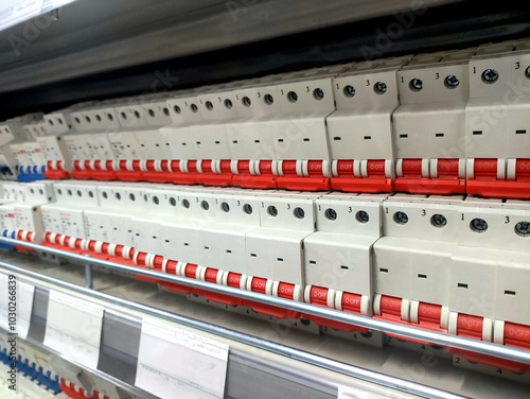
The spot at x=459, y=296 — depth, in centimetres? Digits only.
35

Tell me if the spot at x=183, y=181 is farther away than the spot at x=401, y=177.
yes

camera distance: the spot at x=339, y=243 less than the white paper tag at x=74, y=328?
yes

Based on this photo, what's the distance between the spot at x=459, y=296 and the white paper tag at x=74, y=328, in centimetres? Digits only.
30

